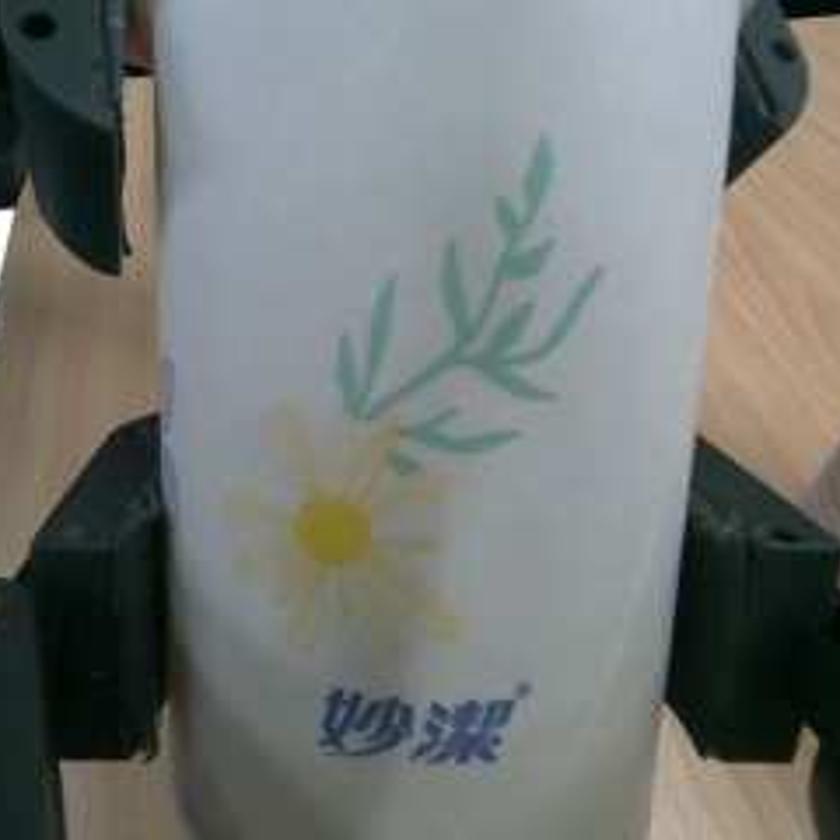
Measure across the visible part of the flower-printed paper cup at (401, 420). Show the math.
Physical span ≈ 4.9 cm
Endpoints: (166, 420), (694, 420)
Span in the image = 694 - 166 = 528 px
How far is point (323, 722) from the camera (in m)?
0.068
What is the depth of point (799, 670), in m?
0.071
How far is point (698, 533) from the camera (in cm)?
7.6
